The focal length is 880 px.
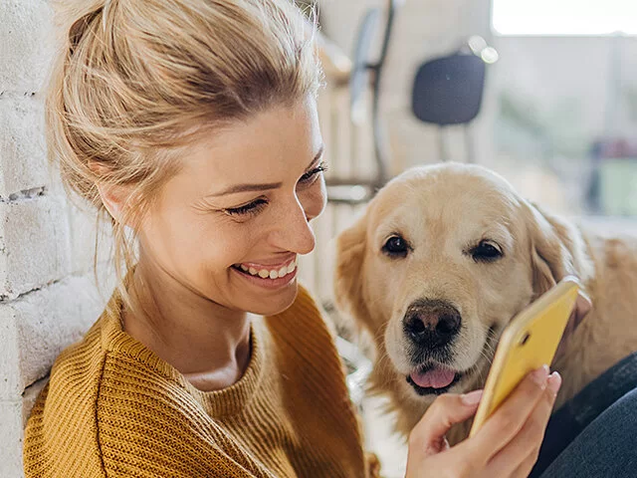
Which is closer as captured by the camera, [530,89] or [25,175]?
[25,175]

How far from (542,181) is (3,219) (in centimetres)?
407

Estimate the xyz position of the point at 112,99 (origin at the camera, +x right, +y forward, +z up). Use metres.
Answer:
(-0.19, 0.83, 0.13)

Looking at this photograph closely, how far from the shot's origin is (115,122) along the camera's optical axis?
838mm

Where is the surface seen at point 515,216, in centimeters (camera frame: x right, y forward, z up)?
(29, 129, 3)

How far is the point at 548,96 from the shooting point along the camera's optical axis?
14.9ft

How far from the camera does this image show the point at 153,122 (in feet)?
2.73

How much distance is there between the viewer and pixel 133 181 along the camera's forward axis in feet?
2.84

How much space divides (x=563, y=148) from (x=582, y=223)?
3215 mm

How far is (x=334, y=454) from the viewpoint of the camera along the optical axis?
114 cm

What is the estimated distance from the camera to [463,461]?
2.48ft

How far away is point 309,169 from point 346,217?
2375 mm

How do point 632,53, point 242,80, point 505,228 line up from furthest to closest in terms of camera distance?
point 632,53 → point 505,228 → point 242,80

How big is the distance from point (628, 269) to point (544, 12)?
3183mm

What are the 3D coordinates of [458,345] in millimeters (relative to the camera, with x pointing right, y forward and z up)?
(190, 1183, -143)

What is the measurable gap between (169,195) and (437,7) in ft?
11.5

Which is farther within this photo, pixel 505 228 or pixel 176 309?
pixel 505 228

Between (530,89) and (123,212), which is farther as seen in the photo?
(530,89)

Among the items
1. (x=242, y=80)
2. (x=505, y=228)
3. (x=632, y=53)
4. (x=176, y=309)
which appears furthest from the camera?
(x=632, y=53)

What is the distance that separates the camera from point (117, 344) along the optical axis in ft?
2.77

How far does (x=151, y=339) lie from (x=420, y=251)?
0.46 metres

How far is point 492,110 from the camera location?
434 cm

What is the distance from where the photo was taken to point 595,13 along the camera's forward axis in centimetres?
437
